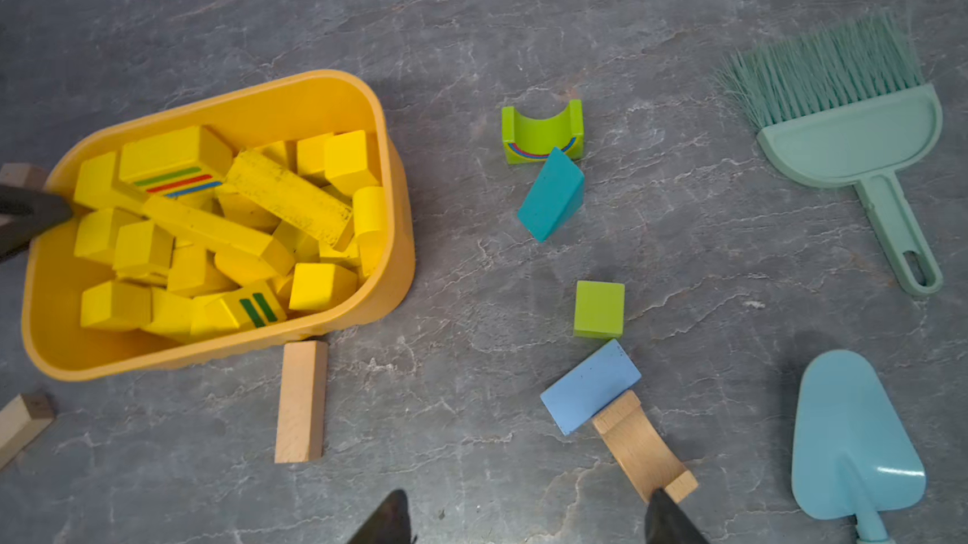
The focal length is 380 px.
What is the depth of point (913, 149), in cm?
26.0
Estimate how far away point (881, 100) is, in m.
0.27
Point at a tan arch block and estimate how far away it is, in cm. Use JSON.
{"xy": [645, 451], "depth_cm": 23.3}
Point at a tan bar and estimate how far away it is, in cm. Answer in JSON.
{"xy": [300, 399], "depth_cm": 26.0}
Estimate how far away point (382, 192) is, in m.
0.26
